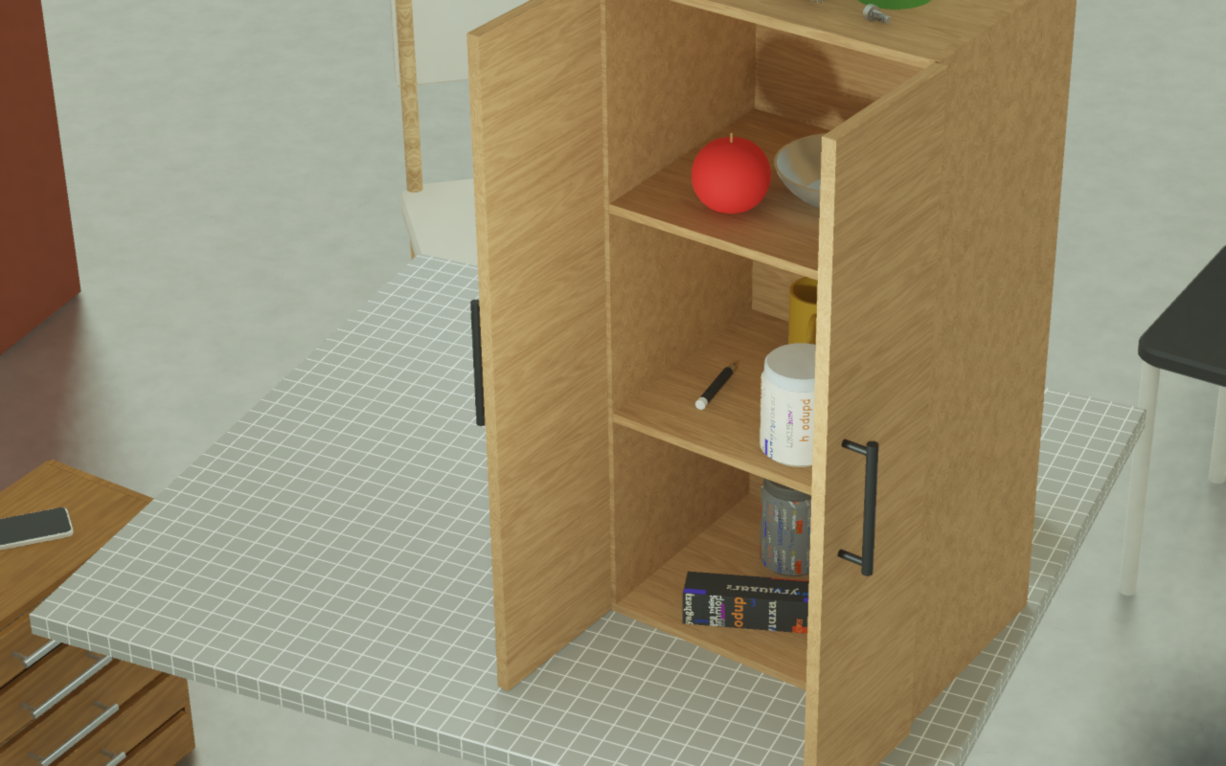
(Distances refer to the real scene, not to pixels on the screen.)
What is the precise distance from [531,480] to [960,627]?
47.5cm

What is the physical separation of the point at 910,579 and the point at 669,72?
1.831 ft

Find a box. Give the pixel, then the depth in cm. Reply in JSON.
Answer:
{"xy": [746, 602], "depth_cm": 281.8}

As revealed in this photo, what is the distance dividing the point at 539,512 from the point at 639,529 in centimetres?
19.7

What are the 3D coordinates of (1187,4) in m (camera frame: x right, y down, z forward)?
(1.358, -0.896, 6.249)

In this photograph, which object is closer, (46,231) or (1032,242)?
(1032,242)

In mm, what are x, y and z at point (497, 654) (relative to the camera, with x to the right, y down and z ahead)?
(-120, 282, 2746)

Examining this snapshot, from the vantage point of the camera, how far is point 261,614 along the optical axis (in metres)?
2.889

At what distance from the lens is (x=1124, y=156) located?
18.284 feet

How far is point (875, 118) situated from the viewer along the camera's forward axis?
2229mm

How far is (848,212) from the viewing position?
2.240 meters

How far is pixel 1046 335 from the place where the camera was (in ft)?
8.856

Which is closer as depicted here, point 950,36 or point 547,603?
point 950,36

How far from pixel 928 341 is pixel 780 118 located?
16.95 inches

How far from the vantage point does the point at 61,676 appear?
360.9 cm

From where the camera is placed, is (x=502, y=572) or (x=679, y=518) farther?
(x=679, y=518)

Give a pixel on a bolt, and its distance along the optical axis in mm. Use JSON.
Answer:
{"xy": [875, 14], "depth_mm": 2378}

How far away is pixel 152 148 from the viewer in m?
5.674

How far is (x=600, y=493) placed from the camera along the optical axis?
2.789 metres
